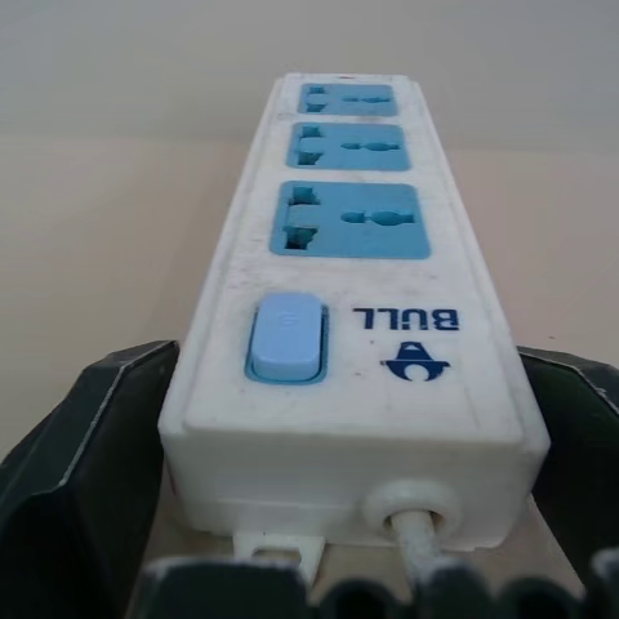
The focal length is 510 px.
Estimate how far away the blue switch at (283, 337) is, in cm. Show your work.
Physical span: about 1.1 cm
Edges: (252, 337), (324, 337)
Apparent span = 324 - 252 = 72 px
Distance from the camera = focal length * physical span / apparent span = 510 * 1.1 / 72 = 7.8 cm
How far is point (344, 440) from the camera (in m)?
0.069
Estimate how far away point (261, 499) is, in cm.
7.9
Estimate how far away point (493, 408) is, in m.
0.072
